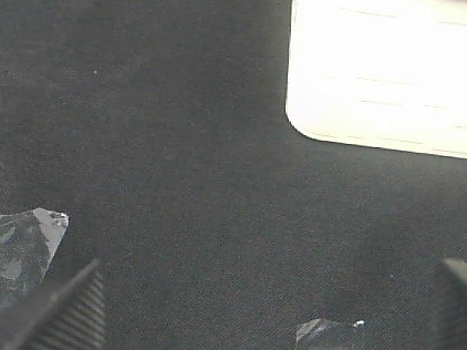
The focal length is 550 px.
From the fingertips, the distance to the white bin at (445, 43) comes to 12 inches.
